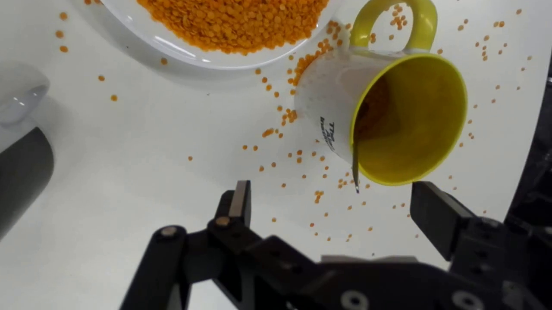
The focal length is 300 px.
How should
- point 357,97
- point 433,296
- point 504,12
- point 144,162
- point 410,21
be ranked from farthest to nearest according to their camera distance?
point 504,12 → point 410,21 → point 144,162 → point 357,97 → point 433,296

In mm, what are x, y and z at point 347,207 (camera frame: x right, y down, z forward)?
(80, 56, 312)

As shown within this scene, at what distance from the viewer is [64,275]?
0.807ft

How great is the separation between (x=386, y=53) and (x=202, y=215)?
0.196 meters

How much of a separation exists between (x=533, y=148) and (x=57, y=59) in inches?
68.53

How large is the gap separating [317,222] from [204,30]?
0.211m

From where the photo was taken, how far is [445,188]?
13.64 inches

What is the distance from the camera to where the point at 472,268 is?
8.5 cm

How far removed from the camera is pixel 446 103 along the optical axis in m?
0.191

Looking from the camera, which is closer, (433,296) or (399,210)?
(433,296)

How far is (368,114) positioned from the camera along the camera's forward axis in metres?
0.253

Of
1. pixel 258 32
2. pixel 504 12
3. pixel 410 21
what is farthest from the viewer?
pixel 504 12

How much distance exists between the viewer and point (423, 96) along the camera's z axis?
0.205 m

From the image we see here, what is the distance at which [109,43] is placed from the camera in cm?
19.8

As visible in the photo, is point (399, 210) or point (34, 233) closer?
point (34, 233)

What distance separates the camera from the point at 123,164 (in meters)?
0.228

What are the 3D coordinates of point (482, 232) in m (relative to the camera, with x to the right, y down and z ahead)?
(0.075, 0.028, 0.105)

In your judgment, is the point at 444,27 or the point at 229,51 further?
the point at 444,27

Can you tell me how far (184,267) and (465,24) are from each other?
12.40 inches

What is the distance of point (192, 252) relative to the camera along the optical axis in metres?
0.105

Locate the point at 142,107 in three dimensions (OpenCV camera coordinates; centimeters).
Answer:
(-9.5, -3.5, 21.8)

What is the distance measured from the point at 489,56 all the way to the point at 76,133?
0.376m

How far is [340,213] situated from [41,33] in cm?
28.7
